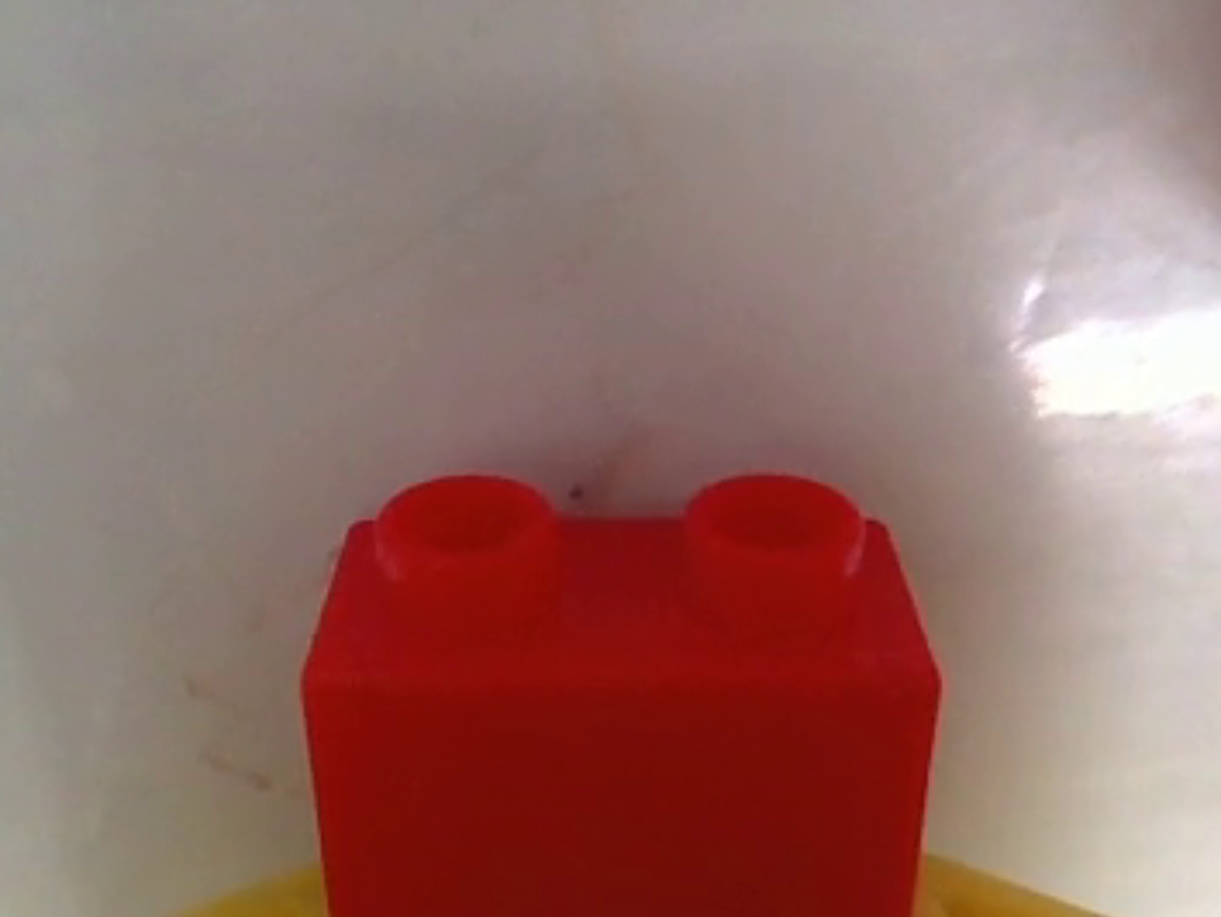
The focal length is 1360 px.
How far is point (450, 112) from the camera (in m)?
0.072
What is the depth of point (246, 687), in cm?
8.7
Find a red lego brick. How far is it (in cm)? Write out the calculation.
Position in the image: (622, 753)
Edge pixels: (322, 827), (919, 827)
Size in pixels = 919 − 322 = 597 px
True size ≈ 3.1 cm
Depth = focal length × true size / size in pixels = 1360 × 3.1 / 597 = 7.1 cm
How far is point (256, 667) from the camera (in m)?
0.086
